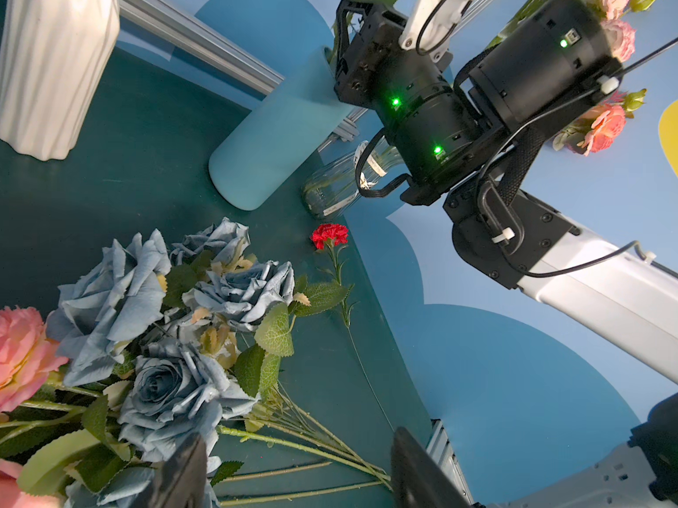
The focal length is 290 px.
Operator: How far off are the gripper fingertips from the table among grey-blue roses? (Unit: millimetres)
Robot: 313
